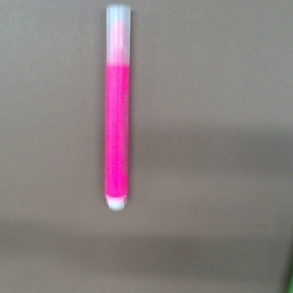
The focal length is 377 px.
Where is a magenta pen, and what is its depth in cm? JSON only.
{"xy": [118, 106], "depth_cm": 25.4}
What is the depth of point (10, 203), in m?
0.28
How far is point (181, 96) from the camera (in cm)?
25.7
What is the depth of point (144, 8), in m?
0.24
